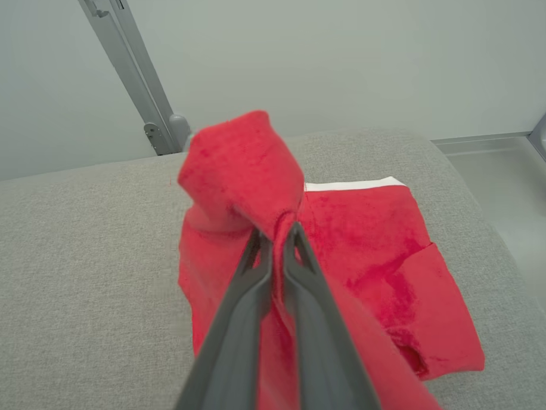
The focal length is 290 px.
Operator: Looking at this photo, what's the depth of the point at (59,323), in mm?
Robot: About 273 mm
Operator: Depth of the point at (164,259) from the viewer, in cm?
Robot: About 30.9 cm
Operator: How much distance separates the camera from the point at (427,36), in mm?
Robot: About 546 mm
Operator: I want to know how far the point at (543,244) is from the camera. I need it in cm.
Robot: About 72.2 cm
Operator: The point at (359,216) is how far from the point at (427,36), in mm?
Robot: About 469 mm
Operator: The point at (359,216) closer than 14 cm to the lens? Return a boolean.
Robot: False
